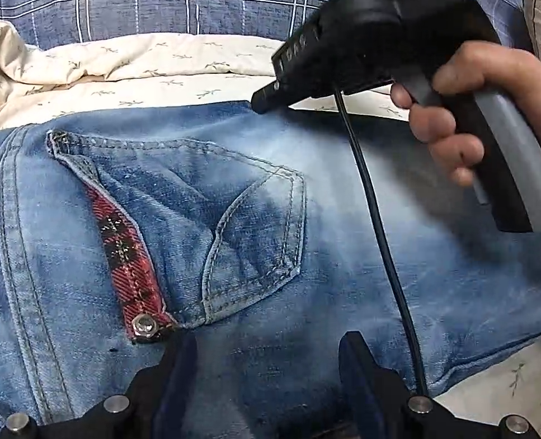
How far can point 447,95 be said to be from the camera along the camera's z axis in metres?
0.151

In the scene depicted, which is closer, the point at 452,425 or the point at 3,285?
the point at 452,425

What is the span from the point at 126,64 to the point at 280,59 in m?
0.261

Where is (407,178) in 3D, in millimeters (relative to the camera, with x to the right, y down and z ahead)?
(89, -28, 212)

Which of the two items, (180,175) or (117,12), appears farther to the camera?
(117,12)

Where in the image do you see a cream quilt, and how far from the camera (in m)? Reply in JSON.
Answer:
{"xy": [155, 69], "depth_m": 0.345}

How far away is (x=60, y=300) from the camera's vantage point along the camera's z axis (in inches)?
4.33

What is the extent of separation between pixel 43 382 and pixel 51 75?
13.60 inches

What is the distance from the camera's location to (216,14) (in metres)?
0.407

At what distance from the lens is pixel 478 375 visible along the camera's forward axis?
0.156 metres

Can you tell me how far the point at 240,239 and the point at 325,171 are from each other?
7.5 cm

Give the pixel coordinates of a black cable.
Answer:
(379, 225)

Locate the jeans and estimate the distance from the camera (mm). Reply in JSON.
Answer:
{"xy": [166, 259], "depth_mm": 136}

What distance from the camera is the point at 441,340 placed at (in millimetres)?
145

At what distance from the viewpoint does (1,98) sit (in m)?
0.263

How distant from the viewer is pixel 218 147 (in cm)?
19.1

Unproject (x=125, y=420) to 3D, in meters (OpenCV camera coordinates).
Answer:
(-0.034, 0.045, 0.064)

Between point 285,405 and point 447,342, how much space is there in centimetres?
8.8

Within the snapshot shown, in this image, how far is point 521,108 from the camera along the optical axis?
0.418ft

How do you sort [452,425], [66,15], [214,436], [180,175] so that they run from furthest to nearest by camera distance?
1. [66,15]
2. [180,175]
3. [214,436]
4. [452,425]
